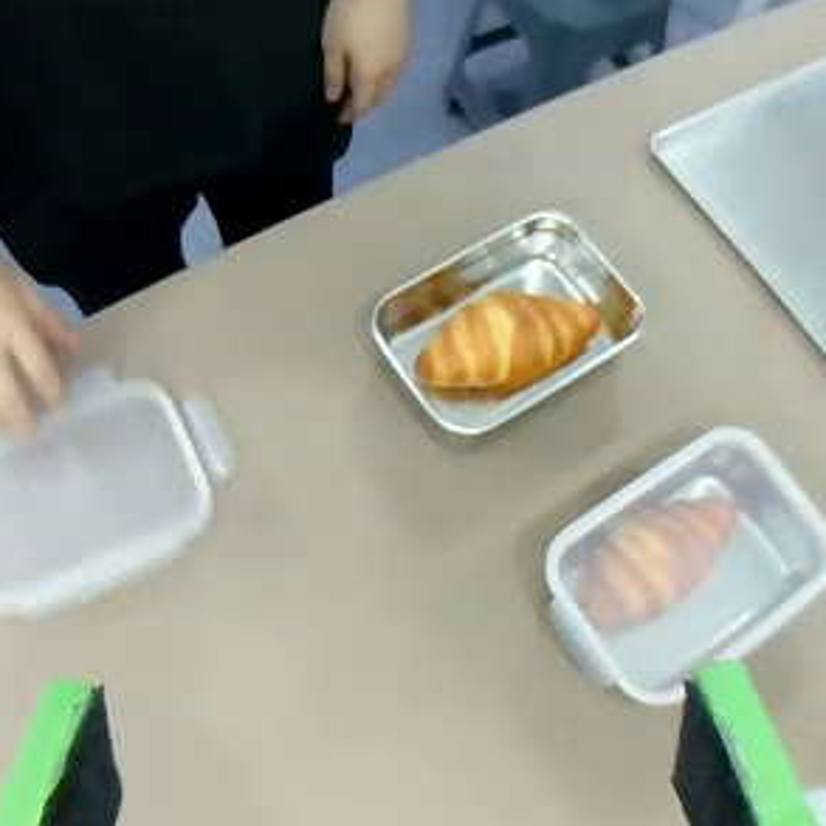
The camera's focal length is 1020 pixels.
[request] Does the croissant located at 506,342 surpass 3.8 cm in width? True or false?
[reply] True
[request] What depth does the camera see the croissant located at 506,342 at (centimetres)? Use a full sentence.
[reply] The croissant located at 506,342 lies at roughly 72.5 cm from the camera.
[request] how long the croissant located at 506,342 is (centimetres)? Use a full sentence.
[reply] In the real world, the longest dimension of the croissant located at 506,342 is about 11.3 cm.
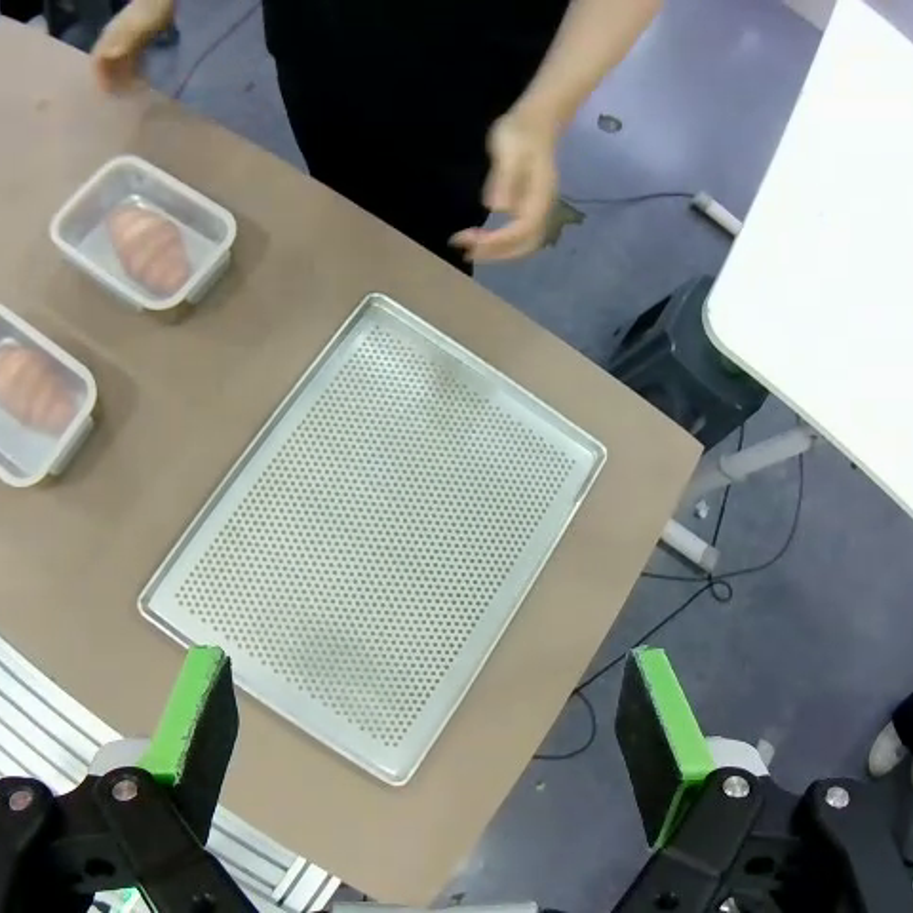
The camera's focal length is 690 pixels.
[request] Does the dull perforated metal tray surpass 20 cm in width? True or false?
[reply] True
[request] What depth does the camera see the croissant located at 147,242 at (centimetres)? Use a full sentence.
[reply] The croissant located at 147,242 lies at roughly 66.0 cm from the camera.
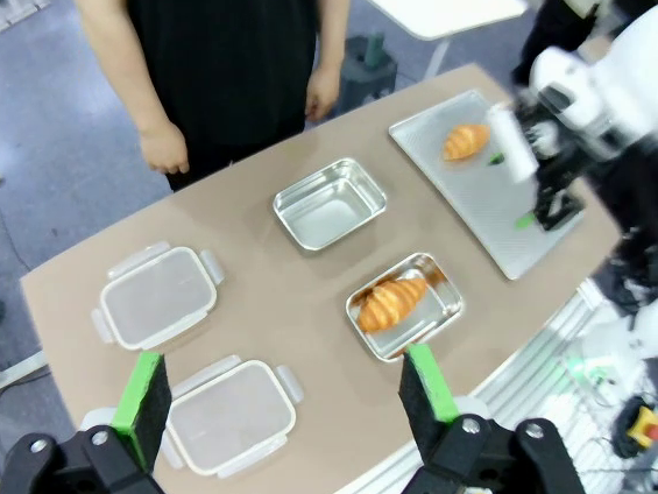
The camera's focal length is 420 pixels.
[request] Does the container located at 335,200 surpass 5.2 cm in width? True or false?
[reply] True
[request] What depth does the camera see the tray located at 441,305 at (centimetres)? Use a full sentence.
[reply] The tray located at 441,305 lies at roughly 70.8 cm from the camera.
